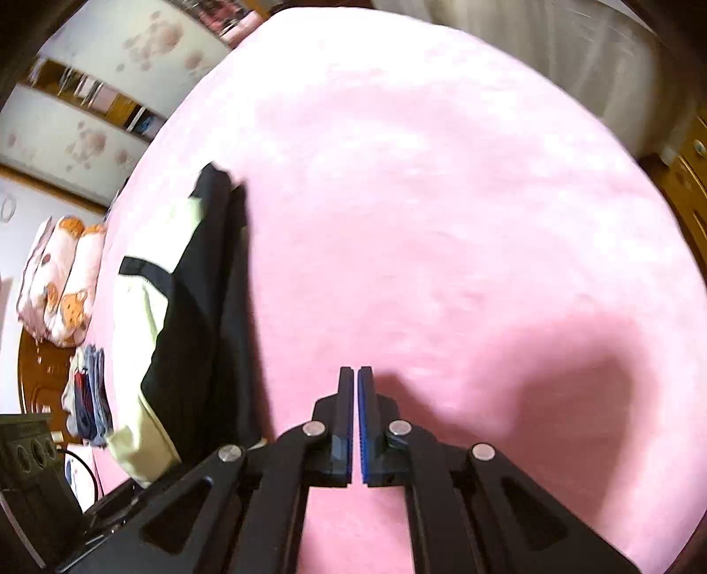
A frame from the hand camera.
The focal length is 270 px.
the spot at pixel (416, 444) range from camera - 6.8 cm.
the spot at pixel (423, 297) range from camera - 12.4 cm.
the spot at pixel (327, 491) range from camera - 12.9 cm.
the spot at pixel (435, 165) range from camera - 13.3 cm.
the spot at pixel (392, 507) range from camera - 11.0 cm.
